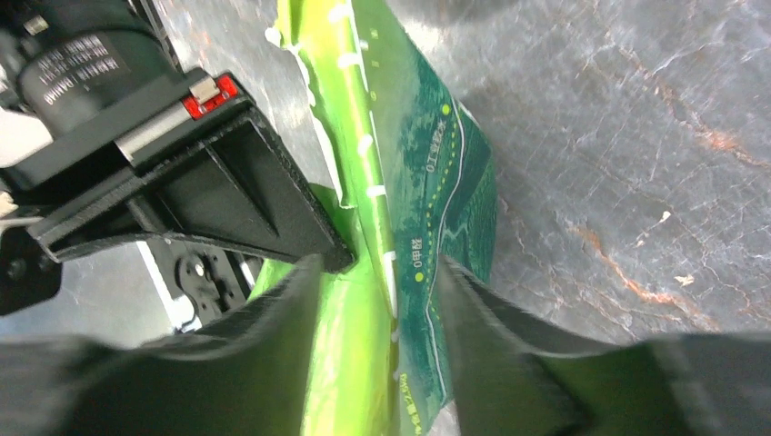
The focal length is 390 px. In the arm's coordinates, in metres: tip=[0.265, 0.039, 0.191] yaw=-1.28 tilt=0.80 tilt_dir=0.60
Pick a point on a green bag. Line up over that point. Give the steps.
Green bag: pixel (386, 363)
Going straight down, the gripper lands at: (387, 258)
Offset right in the picture ≈ 0.000 m
Offset up in the picture ≈ -0.044 m
Picture right, in the arm's axes = (cos(yaw), sin(yaw)) = (cos(-1.28), sin(-1.28)) = (0.287, -0.958)
Picture up, in the arm's axes = (-sin(yaw), cos(yaw)) = (0.958, 0.287)
Move = offset right · picture right + offset up · picture up = 0.000 · (0.287, -0.958) + (-0.044) · (0.958, 0.287) = (-0.042, -0.013) m
New position = tip + move = (0.265, 0.039) + (-0.042, -0.013) = (0.223, 0.026) m
Distance to move = √((-0.042)² + (-0.013)²) = 0.044 m
Already lined up (within 0.02 m)? 0.044 ≥ 0.02, so no
